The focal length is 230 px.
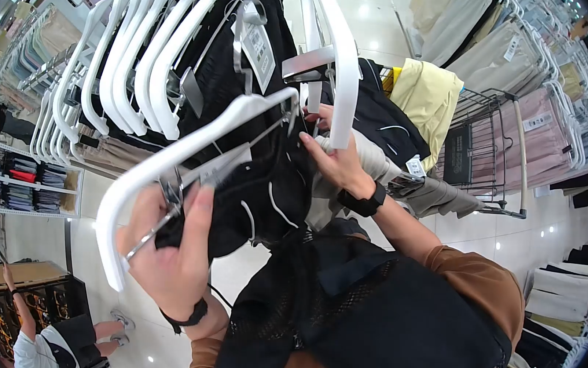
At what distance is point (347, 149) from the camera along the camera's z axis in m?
0.326

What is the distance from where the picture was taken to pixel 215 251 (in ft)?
0.684

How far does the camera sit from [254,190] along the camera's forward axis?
0.251 m

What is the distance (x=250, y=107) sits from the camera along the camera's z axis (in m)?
0.205

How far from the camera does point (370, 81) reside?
2.483ft

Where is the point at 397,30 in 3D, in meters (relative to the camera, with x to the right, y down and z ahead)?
(1.123, -1.620, 1.797)

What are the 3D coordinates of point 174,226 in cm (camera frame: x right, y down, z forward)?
(-8.3, 3.0, 14.0)

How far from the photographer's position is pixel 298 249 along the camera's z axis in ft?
1.344

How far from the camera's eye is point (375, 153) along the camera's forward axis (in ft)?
2.092

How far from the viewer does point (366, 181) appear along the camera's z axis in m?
0.348

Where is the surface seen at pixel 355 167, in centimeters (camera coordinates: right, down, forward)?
(9.6, -2.5, 34.0)

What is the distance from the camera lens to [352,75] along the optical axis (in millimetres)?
104
